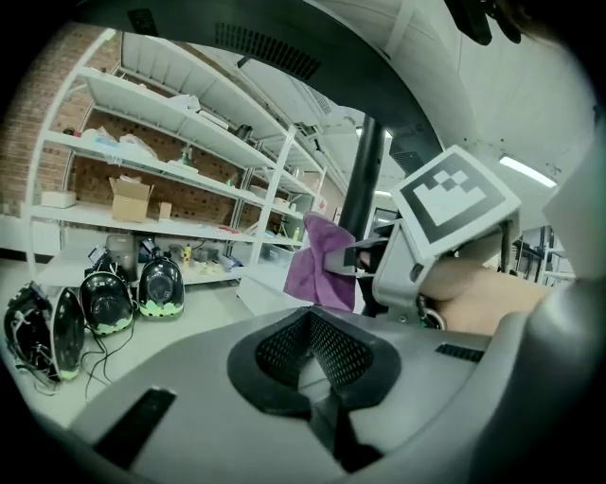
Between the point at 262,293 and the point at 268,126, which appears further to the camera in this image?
the point at 268,126

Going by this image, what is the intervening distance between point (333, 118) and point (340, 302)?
297.5 cm

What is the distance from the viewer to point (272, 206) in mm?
1623

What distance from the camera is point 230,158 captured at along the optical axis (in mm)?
1517

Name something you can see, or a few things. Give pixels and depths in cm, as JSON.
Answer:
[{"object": "cloth", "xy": [318, 265], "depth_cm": 19.0}]

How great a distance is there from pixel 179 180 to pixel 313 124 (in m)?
2.240

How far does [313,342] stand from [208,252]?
186.6cm

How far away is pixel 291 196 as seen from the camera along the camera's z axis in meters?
2.732

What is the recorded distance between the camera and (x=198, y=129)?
86.0 cm

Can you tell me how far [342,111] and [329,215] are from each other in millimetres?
3295

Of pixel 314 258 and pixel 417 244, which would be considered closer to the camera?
pixel 417 244

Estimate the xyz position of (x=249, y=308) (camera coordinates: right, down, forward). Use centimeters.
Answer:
(-51.8, 64.8, 117.5)

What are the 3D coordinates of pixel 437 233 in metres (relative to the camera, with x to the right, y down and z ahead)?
(0.078, -0.003, 0.067)

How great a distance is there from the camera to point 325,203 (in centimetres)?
284.3

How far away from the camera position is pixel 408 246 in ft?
0.260

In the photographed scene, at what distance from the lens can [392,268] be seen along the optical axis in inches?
3.26

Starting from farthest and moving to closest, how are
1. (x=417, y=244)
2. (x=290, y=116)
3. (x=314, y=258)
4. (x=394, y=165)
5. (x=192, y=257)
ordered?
(x=394, y=165)
(x=290, y=116)
(x=192, y=257)
(x=314, y=258)
(x=417, y=244)

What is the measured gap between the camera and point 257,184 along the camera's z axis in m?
2.076
